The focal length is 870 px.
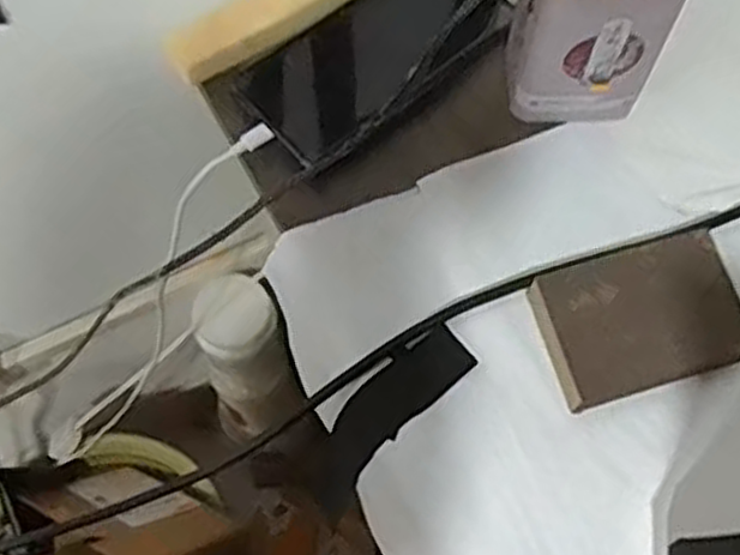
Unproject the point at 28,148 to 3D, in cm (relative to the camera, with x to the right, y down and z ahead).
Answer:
(-21.4, -8.1, 55.1)

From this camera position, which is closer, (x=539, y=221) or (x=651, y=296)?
(x=651, y=296)

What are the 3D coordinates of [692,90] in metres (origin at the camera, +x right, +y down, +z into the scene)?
(0.193, -0.112, 0.521)

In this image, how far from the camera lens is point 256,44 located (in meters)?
0.51

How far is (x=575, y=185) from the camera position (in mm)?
506

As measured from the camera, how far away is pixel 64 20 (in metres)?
0.49

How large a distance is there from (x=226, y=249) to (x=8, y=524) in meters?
0.34

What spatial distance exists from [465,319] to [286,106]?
25.9 centimetres

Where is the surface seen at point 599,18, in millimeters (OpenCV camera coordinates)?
(111, -126, 424)

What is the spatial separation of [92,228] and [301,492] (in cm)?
59.8

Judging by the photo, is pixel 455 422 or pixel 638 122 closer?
pixel 455 422

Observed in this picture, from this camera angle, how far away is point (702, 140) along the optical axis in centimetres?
51.7

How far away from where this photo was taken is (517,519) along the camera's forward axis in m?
0.43

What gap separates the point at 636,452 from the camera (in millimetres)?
439

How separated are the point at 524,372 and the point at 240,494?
29.84 inches

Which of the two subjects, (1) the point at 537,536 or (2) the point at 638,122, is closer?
(1) the point at 537,536

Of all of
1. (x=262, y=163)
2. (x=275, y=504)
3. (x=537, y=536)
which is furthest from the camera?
(x=275, y=504)

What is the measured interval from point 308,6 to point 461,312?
202 millimetres

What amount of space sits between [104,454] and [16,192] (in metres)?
0.38

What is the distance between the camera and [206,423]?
1095 mm

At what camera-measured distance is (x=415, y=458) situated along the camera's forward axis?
17.32 inches

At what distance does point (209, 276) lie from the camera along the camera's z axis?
31.50 inches

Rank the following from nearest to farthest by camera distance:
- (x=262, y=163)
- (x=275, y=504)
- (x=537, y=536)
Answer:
(x=537, y=536) < (x=262, y=163) < (x=275, y=504)
